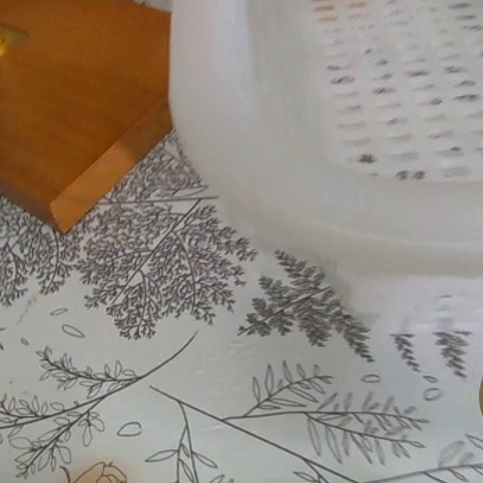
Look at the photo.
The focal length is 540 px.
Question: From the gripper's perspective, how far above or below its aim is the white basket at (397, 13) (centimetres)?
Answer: 3.1 cm up.

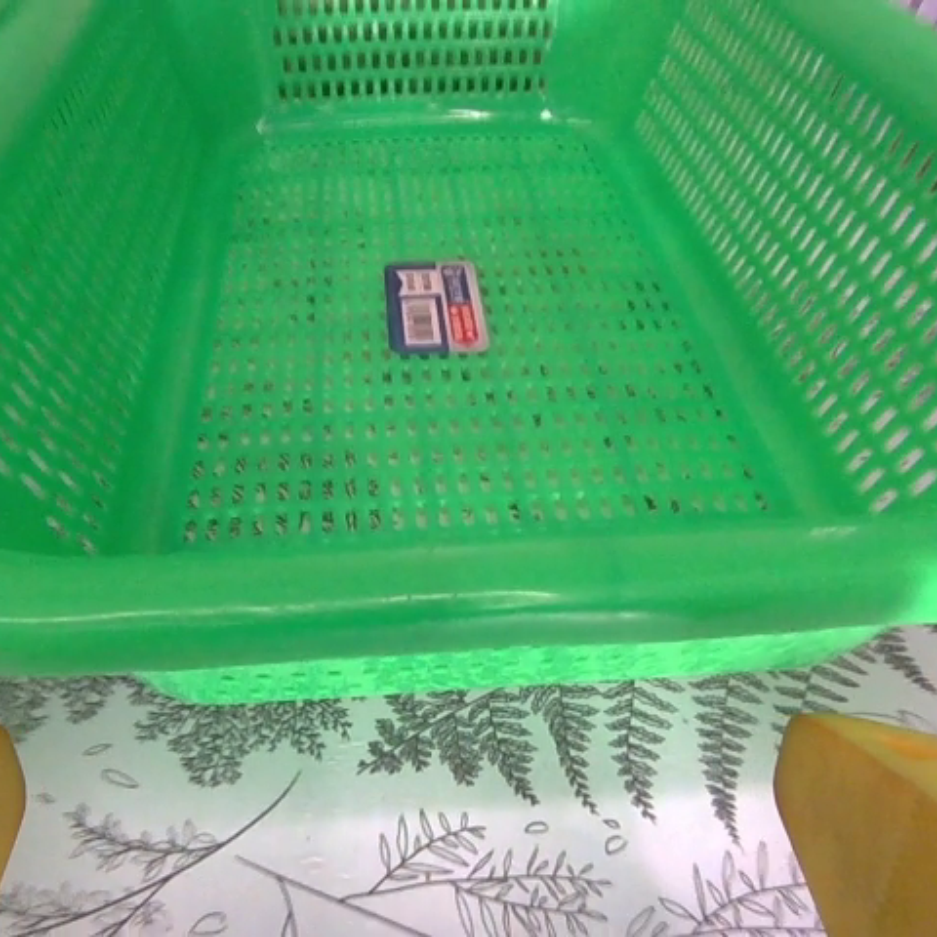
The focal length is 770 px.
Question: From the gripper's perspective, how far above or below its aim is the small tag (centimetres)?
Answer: 0.9 cm up.

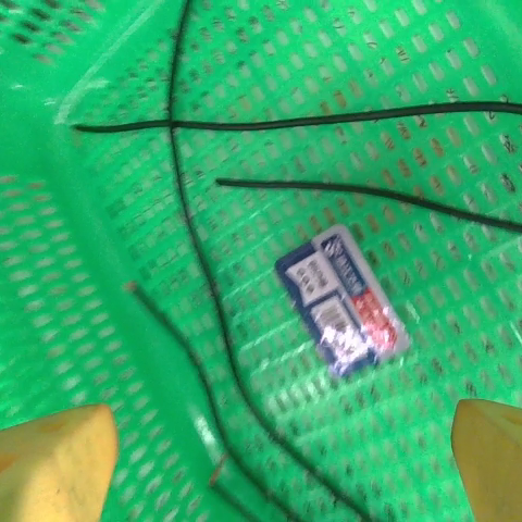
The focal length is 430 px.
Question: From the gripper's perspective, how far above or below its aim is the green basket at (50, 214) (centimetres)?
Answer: 0.9 cm up.

